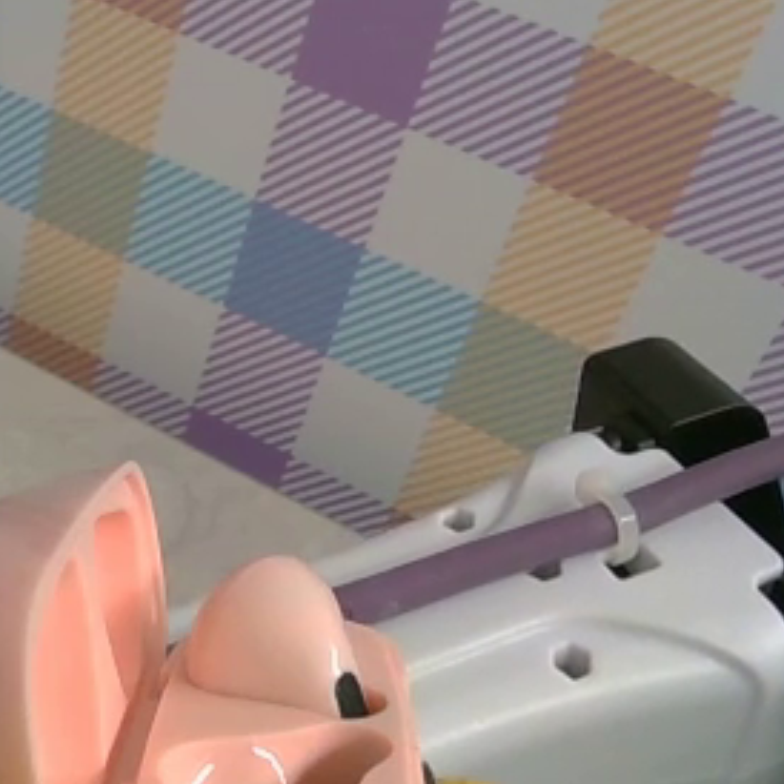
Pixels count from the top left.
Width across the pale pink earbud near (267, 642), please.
12 mm.
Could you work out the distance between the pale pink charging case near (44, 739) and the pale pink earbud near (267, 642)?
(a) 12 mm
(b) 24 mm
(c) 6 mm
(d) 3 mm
b
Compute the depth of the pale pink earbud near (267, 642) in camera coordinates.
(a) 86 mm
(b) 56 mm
a
